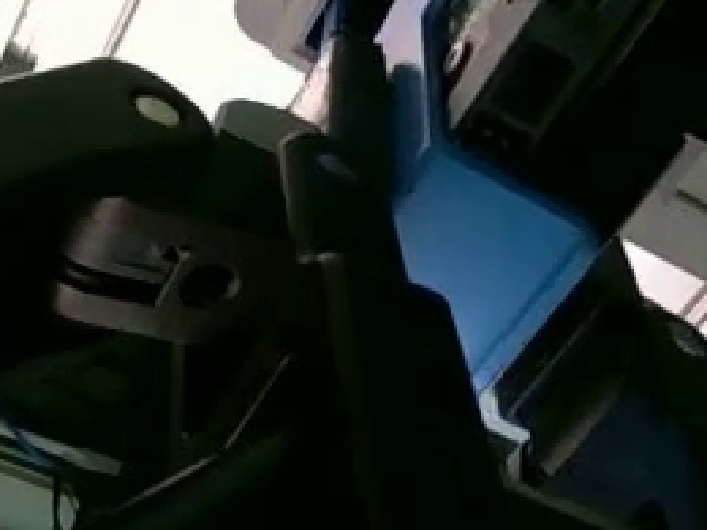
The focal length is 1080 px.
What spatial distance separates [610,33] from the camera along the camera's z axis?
0.353ft

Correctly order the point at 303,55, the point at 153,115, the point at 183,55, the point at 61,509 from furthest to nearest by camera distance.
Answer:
the point at 61,509, the point at 183,55, the point at 303,55, the point at 153,115

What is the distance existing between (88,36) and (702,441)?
0.689 ft

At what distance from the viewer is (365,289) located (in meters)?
0.091

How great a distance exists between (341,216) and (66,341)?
29mm

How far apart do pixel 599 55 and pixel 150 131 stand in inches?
1.80

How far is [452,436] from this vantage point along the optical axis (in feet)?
0.263

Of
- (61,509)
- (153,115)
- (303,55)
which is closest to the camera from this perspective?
(153,115)

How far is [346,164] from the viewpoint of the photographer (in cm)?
11.4

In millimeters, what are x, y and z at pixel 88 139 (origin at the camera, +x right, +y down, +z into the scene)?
(-24, -11, 97)

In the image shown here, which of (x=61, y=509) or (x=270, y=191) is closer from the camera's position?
(x=270, y=191)

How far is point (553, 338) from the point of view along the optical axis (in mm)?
132

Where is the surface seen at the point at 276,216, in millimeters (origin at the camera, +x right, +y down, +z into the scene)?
(-8, -5, 110)

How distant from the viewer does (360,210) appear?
0.106m

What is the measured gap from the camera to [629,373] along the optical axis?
0.379 ft

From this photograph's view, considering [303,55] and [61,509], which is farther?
[61,509]

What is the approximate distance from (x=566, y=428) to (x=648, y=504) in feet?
0.081

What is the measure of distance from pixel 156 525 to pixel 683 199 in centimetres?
22.5

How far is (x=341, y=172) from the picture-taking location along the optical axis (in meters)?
0.111

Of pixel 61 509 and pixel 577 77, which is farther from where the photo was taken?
pixel 61 509

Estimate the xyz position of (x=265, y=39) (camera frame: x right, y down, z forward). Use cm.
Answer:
(-2.1, -5.4, 25.7)

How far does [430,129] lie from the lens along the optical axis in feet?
0.384
